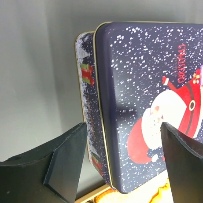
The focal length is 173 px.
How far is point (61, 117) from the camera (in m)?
0.187
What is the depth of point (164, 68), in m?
0.169
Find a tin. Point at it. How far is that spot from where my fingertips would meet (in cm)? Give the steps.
Where the fingertips would meet: pixel (123, 126), depth ≈ 14.9 cm
Tin: pixel (155, 87), depth ≈ 16.7 cm
Forward = object depth − fingertip depth = 16.7 − 14.9 = 1.8 cm
Right of the fingertips ≈ 3.1 cm
Down from the fingertips ≈ -3.6 cm
Distance = √(forward² + right² + down²) = √(1.8² + 3.1² + (-3.6)²) = 5.1 cm
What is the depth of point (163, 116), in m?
0.182
